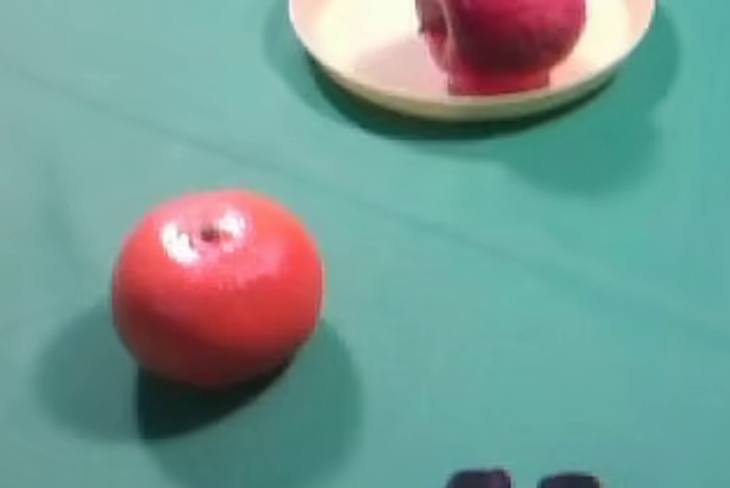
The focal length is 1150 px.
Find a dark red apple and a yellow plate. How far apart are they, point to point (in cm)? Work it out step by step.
Dark red apple: pixel (497, 1), depth ~ 45.6 cm
Yellow plate: pixel (353, 22), depth ~ 52.8 cm
Gap in the image plane ~ 6.7 cm
Depth gap = 52.8 - 45.6 = 7.2 cm
Straight-line distance = sqrt(gap in the image plane**2 + depth gap**2) = sqrt(6.7**2 + 7.2**2) = 9.8 cm
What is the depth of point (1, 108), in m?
0.493
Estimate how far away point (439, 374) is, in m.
0.402
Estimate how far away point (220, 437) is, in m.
0.381
